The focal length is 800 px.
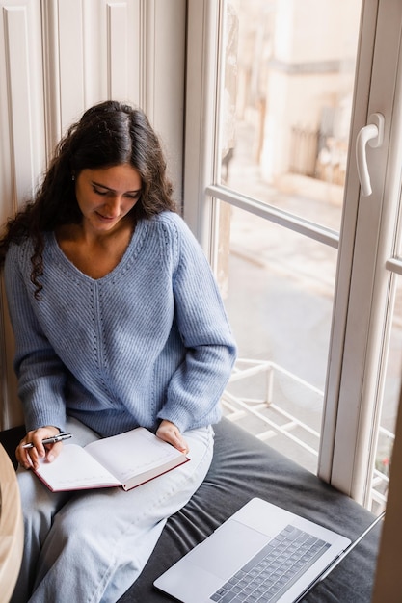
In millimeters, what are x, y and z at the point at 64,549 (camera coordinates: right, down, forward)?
(-253, 459, 1473)

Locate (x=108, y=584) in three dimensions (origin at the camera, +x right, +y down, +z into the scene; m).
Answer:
(-0.17, 0.53, 1.48)

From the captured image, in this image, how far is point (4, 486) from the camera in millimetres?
1262

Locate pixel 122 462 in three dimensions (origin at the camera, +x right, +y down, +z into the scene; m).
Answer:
(-0.16, 0.33, 1.64)

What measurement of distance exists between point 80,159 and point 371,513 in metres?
0.97

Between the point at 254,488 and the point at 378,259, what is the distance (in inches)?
23.1

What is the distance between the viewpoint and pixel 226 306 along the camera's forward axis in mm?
2229

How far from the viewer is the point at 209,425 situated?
1.87 metres

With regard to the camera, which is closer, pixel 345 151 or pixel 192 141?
pixel 345 151

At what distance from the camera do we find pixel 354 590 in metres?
1.49

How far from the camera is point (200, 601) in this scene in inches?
57.9

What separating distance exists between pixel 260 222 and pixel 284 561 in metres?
0.82

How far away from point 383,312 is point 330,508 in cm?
45

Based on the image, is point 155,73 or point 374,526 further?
point 155,73

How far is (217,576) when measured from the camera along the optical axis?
154 cm

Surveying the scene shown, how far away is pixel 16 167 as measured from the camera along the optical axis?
5.97 ft

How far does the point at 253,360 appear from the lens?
2189mm

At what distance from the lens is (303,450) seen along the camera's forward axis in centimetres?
204

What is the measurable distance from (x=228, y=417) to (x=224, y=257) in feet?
1.46

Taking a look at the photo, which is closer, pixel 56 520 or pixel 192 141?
pixel 56 520

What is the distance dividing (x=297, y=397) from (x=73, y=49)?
3.33 feet
